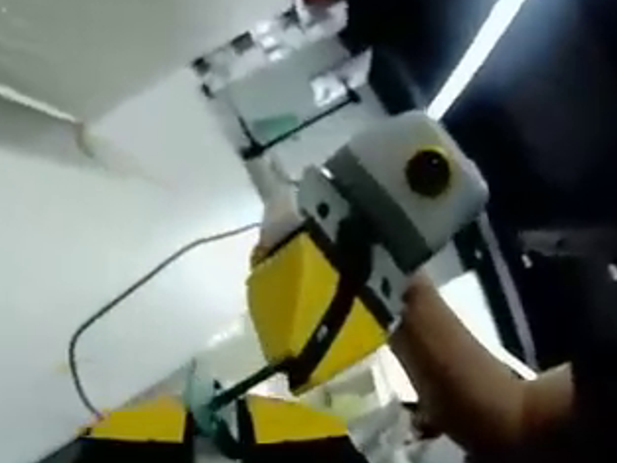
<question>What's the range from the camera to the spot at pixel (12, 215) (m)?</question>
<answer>~0.331 metres</answer>
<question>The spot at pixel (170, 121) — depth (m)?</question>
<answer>~1.078 metres</answer>
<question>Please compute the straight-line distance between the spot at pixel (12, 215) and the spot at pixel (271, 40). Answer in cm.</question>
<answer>~474.3 centimetres</answer>
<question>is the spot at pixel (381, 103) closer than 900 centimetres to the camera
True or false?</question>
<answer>True</answer>
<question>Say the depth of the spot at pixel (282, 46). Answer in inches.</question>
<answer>~186.9 inches</answer>
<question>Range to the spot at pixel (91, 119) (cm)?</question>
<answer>~55.4 centimetres</answer>
